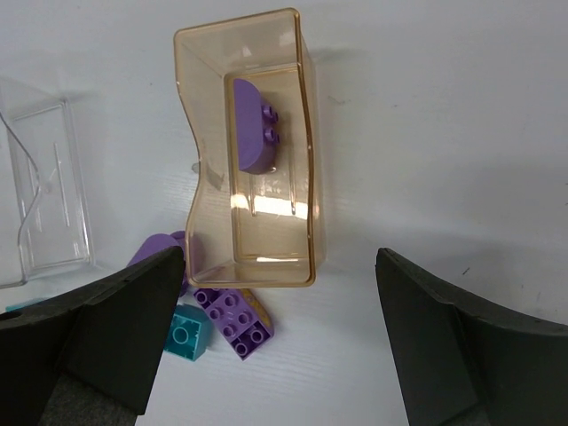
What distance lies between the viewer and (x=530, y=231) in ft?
0.75

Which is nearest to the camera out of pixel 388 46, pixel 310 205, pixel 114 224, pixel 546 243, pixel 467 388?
pixel 467 388

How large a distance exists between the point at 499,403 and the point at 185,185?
261mm

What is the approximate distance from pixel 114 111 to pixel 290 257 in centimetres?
19.9

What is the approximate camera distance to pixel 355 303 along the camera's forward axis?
25.5 cm

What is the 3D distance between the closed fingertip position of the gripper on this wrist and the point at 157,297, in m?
0.05

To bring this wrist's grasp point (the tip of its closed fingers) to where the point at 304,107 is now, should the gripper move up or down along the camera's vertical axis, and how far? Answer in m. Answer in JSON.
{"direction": "up", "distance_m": 0.081}

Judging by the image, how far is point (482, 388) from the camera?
66mm

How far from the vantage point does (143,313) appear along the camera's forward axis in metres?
0.11

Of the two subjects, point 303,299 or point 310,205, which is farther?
point 303,299

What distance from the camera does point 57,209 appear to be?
315mm

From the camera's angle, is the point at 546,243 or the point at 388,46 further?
the point at 388,46

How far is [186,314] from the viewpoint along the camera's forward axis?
267mm

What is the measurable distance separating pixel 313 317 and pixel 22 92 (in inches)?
13.15

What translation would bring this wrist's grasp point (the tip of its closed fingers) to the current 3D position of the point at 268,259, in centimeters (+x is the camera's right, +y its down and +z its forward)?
(-1.2, 1.9, 12.1)

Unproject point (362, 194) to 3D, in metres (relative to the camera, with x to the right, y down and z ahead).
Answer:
(0.051, -0.011, 0.253)

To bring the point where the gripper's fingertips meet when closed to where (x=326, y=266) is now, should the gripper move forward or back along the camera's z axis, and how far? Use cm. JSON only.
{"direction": "forward", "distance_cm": 11.0}

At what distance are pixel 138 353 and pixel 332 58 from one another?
9.06 inches

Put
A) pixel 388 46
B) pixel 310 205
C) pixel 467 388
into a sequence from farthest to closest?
1. pixel 388 46
2. pixel 310 205
3. pixel 467 388

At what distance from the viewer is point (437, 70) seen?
0.24 meters

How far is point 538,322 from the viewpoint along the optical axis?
74mm

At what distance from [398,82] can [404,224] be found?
0.10 metres

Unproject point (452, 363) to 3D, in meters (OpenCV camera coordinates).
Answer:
(0.036, 0.035, 0.078)

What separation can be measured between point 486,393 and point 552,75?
0.789 ft

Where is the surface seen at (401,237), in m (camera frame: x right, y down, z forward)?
(0.078, 0.019, 0.247)

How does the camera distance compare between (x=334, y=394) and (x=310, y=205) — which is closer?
(x=310, y=205)

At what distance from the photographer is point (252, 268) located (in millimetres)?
269
